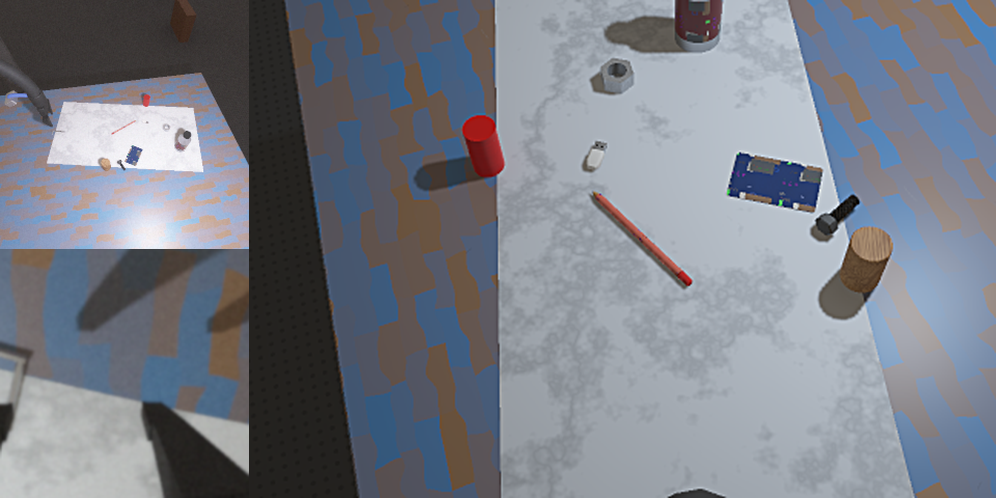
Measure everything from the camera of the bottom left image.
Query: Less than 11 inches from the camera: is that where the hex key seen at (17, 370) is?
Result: Yes
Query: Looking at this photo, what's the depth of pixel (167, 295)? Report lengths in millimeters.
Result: 200 millimeters
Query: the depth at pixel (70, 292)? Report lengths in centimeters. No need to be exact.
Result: 19 centimeters
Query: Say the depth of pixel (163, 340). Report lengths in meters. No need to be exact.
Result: 0.21 meters
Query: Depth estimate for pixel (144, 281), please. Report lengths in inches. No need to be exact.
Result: 8 inches
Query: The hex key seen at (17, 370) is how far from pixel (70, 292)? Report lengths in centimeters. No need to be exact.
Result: 5 centimeters
